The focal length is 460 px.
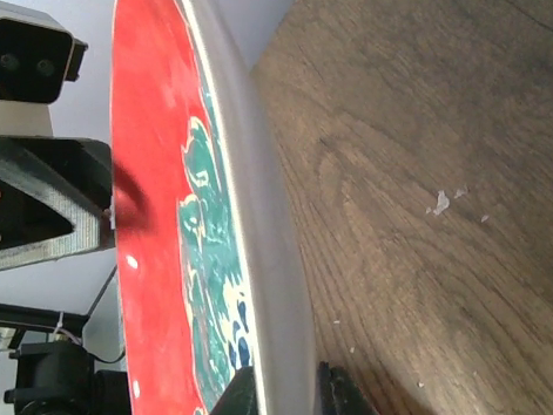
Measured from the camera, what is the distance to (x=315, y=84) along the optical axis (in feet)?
1.458

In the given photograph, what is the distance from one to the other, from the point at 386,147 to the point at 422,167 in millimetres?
40

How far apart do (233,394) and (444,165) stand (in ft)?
0.828

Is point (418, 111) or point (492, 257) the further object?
point (418, 111)

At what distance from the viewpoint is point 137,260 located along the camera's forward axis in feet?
0.689

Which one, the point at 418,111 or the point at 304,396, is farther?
the point at 418,111

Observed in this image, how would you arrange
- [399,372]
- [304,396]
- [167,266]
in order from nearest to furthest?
[304,396], [167,266], [399,372]

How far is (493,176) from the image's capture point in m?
0.262

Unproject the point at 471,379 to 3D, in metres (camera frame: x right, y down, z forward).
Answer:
(0.104, 0.092, 0.237)

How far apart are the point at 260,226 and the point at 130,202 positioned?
6.30 inches

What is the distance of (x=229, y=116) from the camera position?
68mm

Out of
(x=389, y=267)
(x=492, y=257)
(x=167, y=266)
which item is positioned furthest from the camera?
(x=389, y=267)

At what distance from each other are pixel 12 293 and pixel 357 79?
2.297ft

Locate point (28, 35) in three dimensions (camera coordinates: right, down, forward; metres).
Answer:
(-0.119, -0.083, 0.225)

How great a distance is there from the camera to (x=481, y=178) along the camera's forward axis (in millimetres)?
268

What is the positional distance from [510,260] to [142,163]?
0.631 ft

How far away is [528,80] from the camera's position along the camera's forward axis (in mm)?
262

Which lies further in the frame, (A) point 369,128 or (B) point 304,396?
(A) point 369,128

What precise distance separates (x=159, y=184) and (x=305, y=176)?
243 mm

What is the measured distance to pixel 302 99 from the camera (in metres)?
0.455

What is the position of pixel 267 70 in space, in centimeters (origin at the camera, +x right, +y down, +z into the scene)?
(-1.1, -15.7, 53.5)

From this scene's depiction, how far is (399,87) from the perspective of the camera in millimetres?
347

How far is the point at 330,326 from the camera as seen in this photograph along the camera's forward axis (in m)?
0.334
